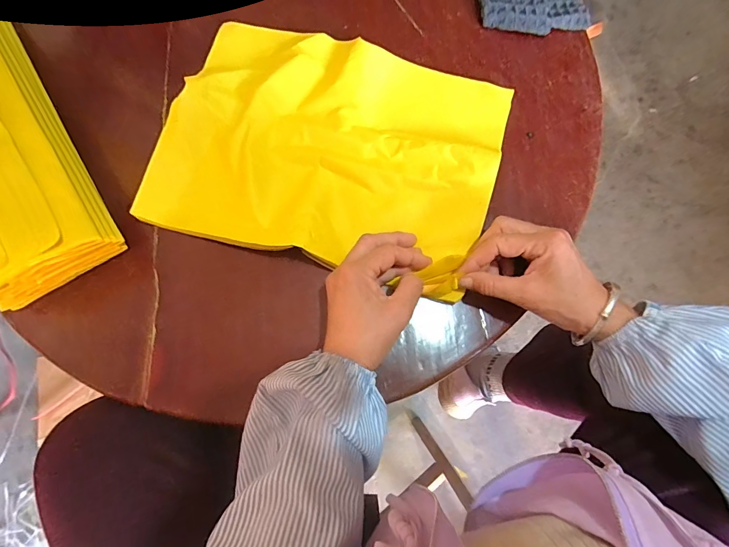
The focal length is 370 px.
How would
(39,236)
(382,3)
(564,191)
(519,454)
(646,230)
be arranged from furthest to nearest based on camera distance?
(646,230)
(519,454)
(382,3)
(564,191)
(39,236)

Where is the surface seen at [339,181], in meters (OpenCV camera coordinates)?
(-0.026, -0.097, 0.389)

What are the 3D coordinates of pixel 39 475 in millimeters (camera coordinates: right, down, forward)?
(-289, 180, 329)

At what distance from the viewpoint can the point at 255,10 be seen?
1.455 ft

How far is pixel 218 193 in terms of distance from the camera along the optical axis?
0.382 meters

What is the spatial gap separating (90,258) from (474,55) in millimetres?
478

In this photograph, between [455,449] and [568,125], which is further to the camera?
[455,449]

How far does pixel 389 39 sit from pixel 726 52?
3.709 ft

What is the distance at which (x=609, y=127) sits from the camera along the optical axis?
39.61 inches

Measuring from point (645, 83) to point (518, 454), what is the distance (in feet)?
3.395

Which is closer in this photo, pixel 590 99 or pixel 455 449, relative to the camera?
pixel 590 99

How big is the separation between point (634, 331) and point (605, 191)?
816 millimetres

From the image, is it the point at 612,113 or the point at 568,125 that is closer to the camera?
the point at 568,125

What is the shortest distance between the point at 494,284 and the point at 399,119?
0.206 meters

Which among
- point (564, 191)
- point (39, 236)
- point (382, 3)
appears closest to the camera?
point (39, 236)

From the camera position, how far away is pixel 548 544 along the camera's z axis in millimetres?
217

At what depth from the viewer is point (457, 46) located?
445 millimetres

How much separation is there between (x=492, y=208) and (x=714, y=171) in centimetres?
96.3

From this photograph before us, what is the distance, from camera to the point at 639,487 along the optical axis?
0.229m

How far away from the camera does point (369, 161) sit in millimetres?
394

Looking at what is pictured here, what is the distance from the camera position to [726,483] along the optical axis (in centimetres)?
27.4

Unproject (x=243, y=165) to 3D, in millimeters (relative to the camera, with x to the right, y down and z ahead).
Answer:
(-126, -112, 384)

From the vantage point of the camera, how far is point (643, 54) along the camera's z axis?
1.066 metres
